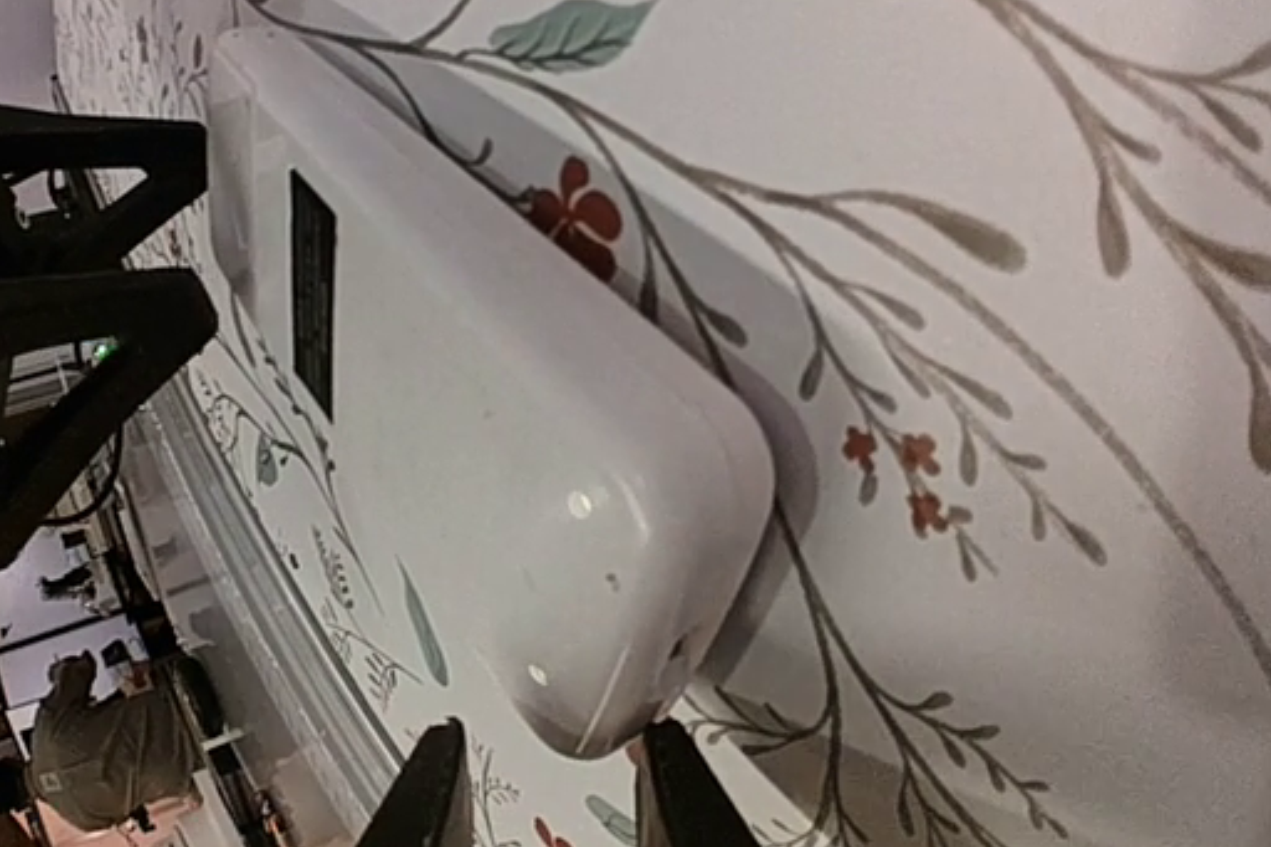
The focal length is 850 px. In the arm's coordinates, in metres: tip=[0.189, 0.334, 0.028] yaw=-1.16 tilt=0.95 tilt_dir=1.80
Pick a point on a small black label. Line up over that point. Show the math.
Small black label: pixel (314, 224)
Where the gripper would land: (550, 758)
Error right in the image ≈ -0.051 m
Error up in the image ≈ 0.058 m
Image right, in the arm's axes = (cos(yaw), sin(yaw)) = (cos(-1.16), sin(-1.16)) = (0.399, -0.917)
Image up, in the arm's axes = (-sin(yaw), cos(yaw)) = (0.917, 0.399)
Move = error right × image right + error up × image up = -0.051 × (0.399, -0.917) + 0.058 × (0.917, 0.399) = (0.033, 0.070) m
Target = tip + move = (0.189, 0.334) + (0.033, 0.070) = (0.222, 0.404) m
Length of the move = √(0.033² + 0.070²) = 0.077 m
Lined up before moving (within 0.02 m)? 0.077 ≥ 0.02, so no
